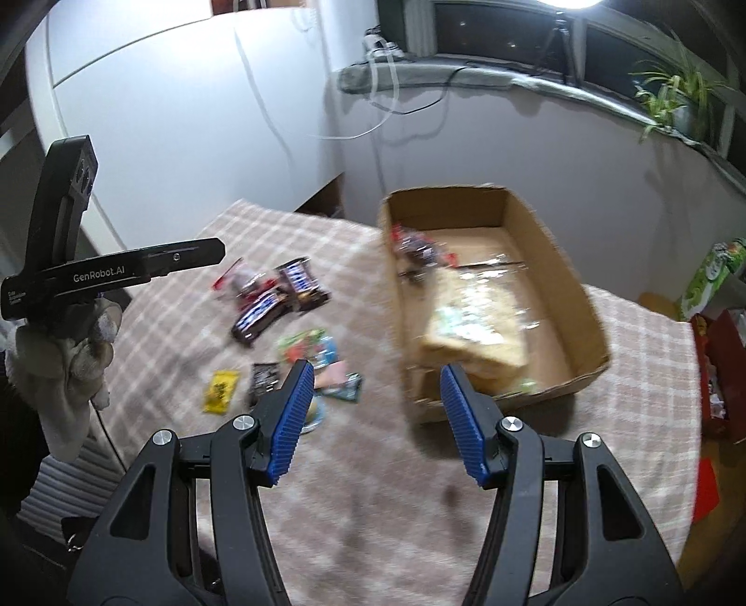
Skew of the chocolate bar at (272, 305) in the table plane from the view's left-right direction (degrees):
56
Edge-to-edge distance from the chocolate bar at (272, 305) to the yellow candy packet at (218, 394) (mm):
31
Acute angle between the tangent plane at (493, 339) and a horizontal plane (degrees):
19
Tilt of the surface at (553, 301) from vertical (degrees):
8
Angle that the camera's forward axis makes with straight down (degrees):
40
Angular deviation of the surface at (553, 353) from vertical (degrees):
86
